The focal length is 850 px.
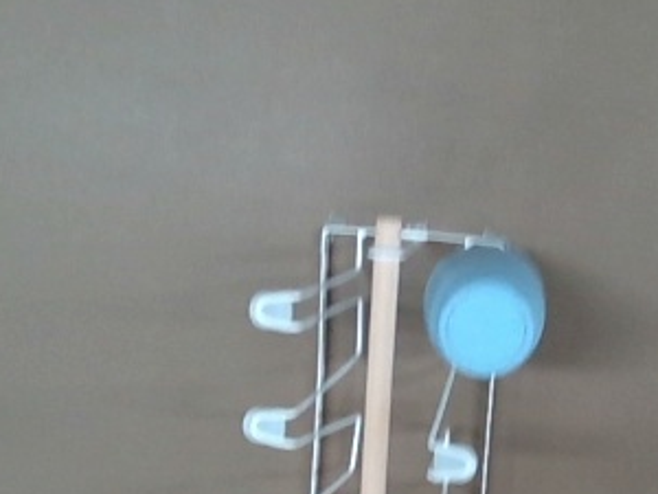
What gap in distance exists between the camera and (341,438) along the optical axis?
636 millimetres

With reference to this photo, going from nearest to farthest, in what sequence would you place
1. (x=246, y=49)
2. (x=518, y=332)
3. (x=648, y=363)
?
(x=518, y=332)
(x=648, y=363)
(x=246, y=49)

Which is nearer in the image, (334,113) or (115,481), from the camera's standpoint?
(334,113)

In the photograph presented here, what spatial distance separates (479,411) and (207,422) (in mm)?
209

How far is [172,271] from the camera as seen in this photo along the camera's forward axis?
0.656 meters

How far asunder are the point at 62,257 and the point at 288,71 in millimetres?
220

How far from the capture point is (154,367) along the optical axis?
663 mm

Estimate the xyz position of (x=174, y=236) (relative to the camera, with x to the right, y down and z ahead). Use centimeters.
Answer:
(-11.2, -0.6, 65.4)

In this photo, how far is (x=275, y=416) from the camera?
0.486 m

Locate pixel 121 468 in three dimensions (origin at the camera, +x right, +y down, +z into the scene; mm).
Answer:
(-161, 174, 673)

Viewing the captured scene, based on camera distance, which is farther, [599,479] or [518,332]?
[599,479]

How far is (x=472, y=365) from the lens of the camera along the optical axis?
45.4 centimetres

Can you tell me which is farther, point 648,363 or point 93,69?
point 93,69

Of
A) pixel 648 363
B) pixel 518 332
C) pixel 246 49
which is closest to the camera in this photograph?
pixel 518 332

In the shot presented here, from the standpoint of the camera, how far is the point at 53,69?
664 millimetres

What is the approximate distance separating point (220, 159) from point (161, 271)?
0.095 meters

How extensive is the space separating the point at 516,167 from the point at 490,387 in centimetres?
15.9

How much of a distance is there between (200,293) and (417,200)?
17.6cm

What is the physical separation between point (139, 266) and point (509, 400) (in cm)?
29.4

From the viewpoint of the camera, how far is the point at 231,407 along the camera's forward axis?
25.72 inches

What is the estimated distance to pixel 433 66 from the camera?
2.003 ft

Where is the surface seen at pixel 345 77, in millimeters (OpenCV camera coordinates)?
(13, -118, 623)

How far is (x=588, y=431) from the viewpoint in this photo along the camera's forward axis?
0.601 m
